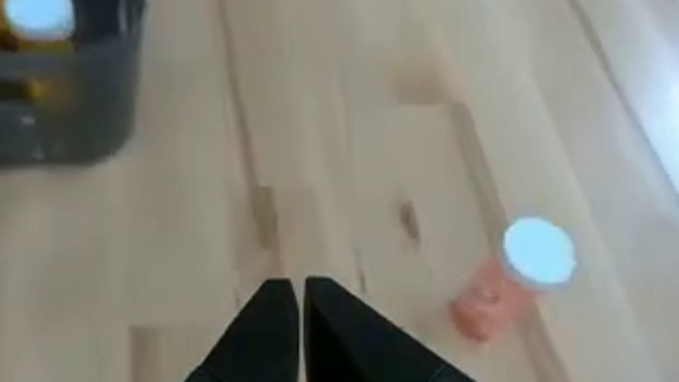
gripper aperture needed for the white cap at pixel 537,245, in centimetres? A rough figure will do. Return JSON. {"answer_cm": 3}
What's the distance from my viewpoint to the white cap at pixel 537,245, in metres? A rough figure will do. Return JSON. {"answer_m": 0.24}
